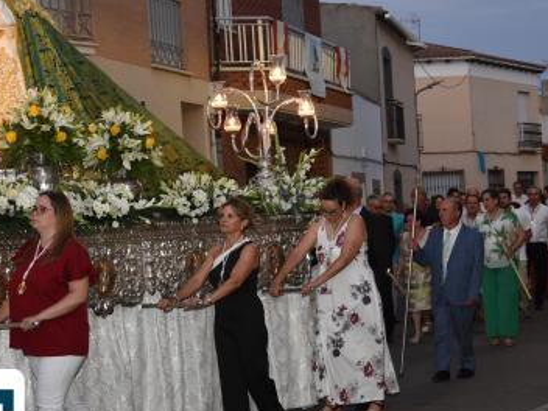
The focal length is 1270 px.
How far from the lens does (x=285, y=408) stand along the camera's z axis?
9.93 meters

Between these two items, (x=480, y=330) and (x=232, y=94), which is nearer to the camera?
(x=480, y=330)

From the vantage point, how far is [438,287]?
11.7 metres

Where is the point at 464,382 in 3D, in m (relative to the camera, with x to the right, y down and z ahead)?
(1.72, 1.60, 11.43)

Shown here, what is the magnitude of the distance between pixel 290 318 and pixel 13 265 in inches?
113

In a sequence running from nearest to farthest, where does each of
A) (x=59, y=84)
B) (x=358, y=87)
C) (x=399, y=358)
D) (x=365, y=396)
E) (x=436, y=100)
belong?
1. (x=365, y=396)
2. (x=59, y=84)
3. (x=399, y=358)
4. (x=358, y=87)
5. (x=436, y=100)

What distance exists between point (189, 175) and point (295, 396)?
1.93 metres

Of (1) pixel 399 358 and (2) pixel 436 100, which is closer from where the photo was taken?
(1) pixel 399 358

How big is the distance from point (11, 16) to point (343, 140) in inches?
840

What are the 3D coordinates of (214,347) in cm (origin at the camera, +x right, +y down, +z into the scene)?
(-43, 102, 919)

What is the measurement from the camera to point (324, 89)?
85.2 ft

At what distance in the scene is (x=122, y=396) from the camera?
27.3ft

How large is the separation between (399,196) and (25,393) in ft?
110

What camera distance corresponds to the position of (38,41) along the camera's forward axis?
441 inches

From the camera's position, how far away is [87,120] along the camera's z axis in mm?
10413

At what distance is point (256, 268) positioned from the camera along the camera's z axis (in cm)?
858

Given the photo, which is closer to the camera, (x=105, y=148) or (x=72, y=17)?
(x=105, y=148)

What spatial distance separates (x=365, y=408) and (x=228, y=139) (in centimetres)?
1444

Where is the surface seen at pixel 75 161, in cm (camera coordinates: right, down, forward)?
(-142, -32, 926)

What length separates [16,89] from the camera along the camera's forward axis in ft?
36.0

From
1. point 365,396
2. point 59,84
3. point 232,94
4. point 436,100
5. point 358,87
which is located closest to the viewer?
point 365,396

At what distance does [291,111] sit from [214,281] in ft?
54.7

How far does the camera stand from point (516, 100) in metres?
55.4
